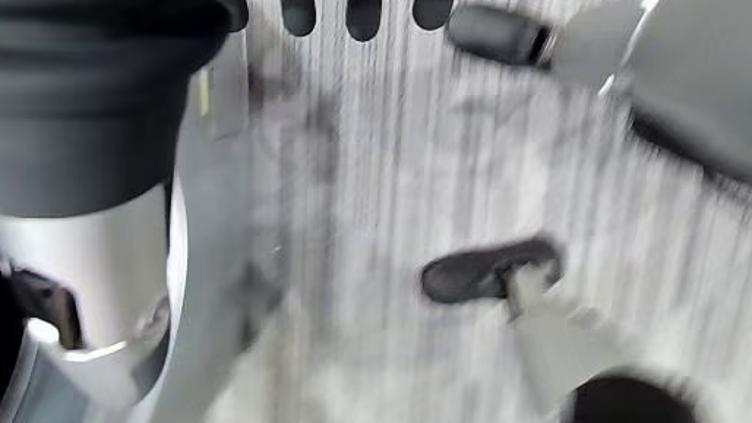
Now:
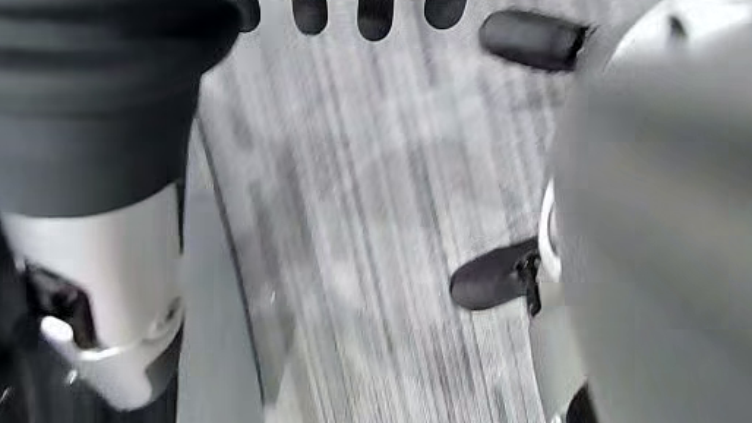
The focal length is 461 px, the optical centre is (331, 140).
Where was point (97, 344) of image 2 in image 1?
on the gripper
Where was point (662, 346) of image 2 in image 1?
out of view
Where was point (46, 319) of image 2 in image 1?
on the gripper
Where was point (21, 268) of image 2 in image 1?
on the gripper
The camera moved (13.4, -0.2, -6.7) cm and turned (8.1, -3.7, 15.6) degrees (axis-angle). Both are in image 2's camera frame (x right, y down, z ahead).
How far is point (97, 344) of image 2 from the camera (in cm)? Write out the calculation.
In image 1: it moves with the camera, so can't triangulate
Estimated depth: about 6.7 cm
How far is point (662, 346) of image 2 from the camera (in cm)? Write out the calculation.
In image 1: out of view, so can't triangulate
Estimated depth: about 10.2 cm
